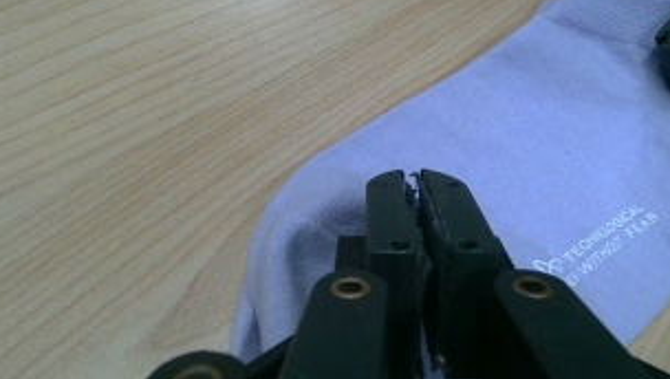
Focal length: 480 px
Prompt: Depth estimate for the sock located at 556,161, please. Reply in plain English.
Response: From the lens, the sock located at 556,161 is about 4.8 inches away.

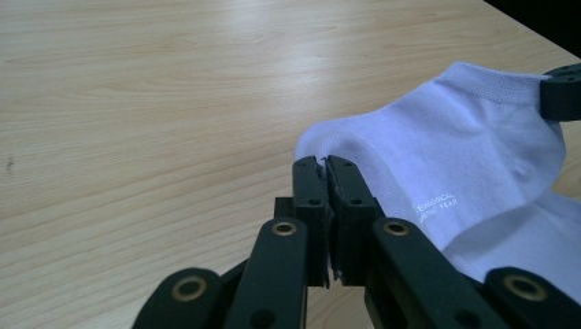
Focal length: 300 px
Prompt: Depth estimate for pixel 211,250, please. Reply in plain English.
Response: From the lens, pixel 211,250 is about 6.9 inches away.

